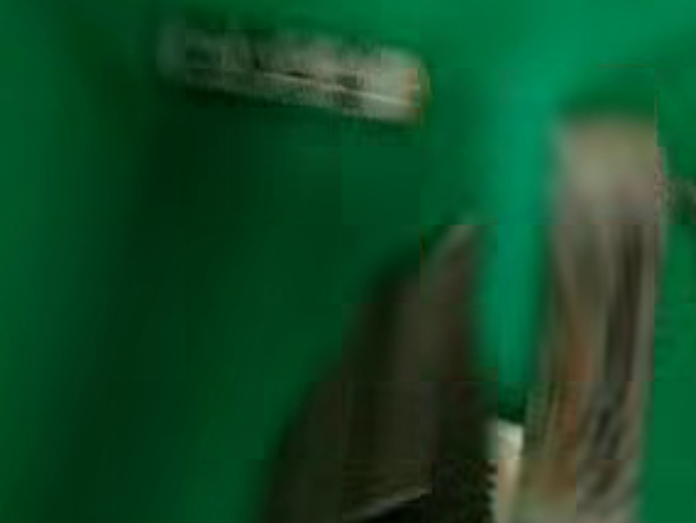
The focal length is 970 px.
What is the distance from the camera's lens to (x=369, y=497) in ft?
0.22

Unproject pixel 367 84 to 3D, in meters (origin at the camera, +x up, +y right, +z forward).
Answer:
(0.034, 0.004, 0.185)

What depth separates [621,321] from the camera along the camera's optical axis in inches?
5.04

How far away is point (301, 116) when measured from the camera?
0.19 metres

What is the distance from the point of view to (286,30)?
0.18 metres

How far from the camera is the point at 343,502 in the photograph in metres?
0.07

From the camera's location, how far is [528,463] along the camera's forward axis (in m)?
0.14

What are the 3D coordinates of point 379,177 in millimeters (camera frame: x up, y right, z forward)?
(17, 7, 190)

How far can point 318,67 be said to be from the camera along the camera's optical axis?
182 millimetres

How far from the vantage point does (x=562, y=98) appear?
7.38 inches

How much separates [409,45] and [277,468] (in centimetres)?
12.1

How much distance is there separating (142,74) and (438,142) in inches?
2.28

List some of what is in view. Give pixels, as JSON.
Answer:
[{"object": "battery", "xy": [582, 333]}]
